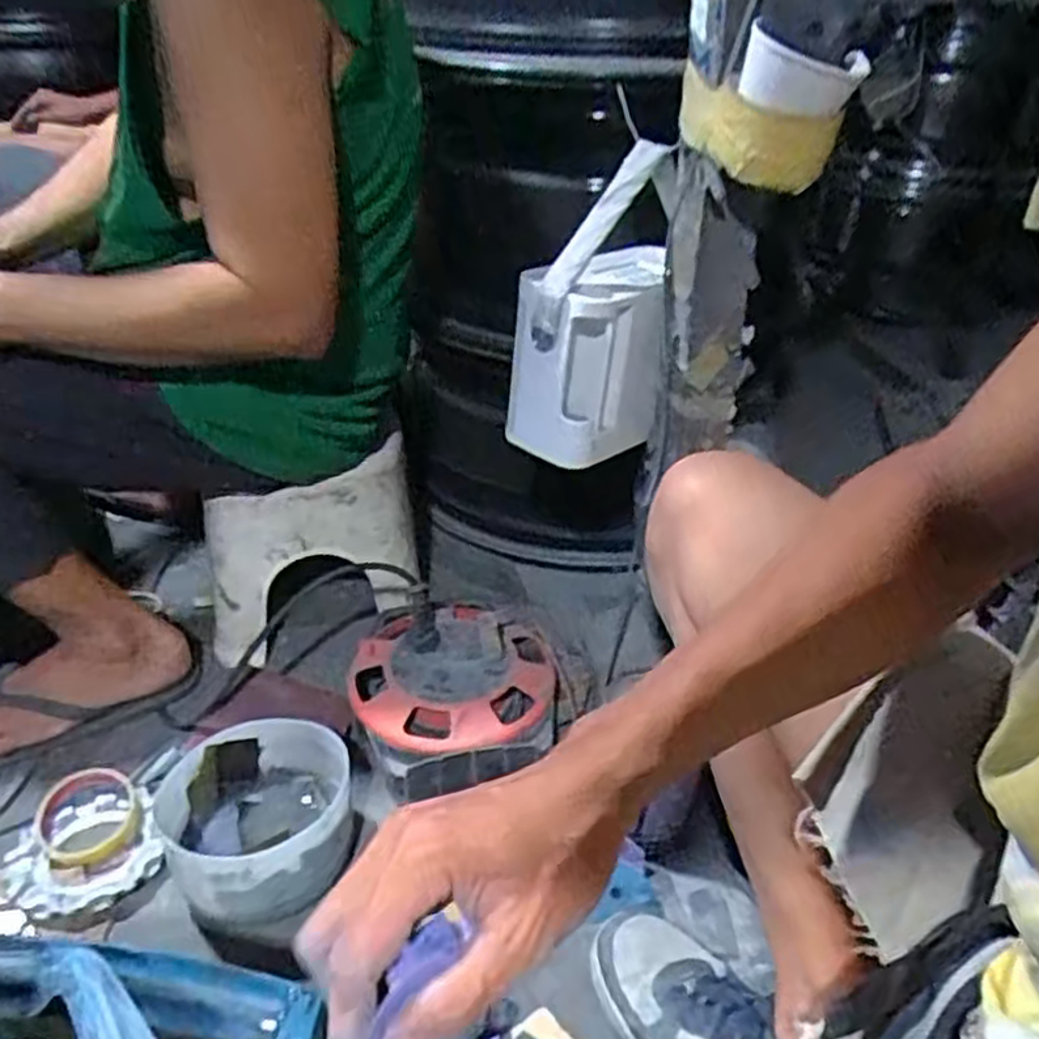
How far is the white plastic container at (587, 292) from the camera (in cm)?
79.3
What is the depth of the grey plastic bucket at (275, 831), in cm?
76.2
